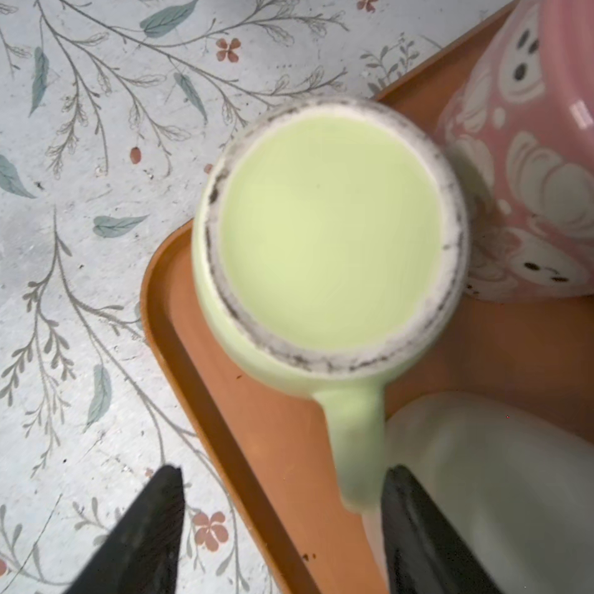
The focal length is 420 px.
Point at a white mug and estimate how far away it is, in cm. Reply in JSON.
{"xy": [516, 468], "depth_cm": 10.6}
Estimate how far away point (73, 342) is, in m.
0.19
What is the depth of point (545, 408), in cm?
17.9
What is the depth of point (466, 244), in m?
0.09
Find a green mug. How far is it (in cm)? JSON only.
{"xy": [329, 234], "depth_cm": 9.1}
